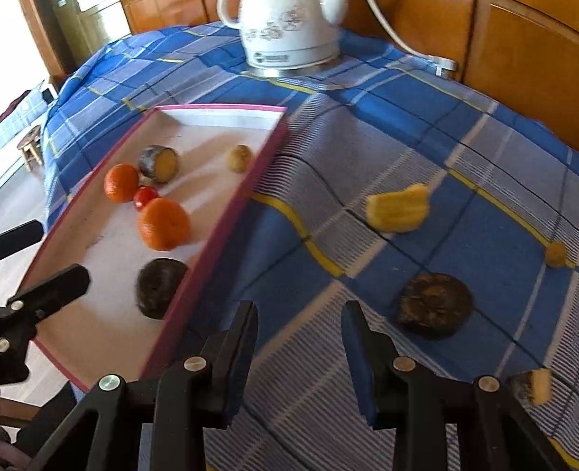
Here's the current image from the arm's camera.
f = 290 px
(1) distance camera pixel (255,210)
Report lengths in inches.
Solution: 9 in
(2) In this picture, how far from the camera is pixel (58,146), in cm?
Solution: 40 cm
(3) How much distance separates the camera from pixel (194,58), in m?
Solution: 0.45 m
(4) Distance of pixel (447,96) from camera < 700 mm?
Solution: yes
